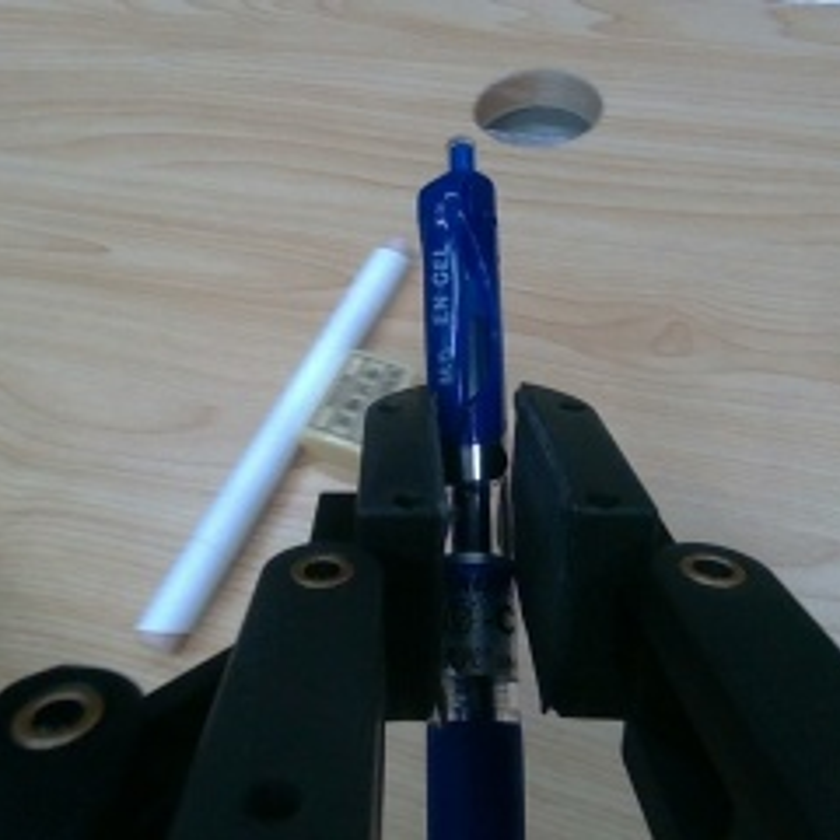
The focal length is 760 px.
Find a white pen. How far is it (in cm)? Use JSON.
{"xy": [190, 586], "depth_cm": 19.2}
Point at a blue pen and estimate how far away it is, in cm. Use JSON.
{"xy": [474, 729], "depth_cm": 8.6}
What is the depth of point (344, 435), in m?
0.208
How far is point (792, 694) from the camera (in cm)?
5.5
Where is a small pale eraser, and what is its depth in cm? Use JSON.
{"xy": [369, 376], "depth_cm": 21.9}
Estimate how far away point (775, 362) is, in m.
0.220
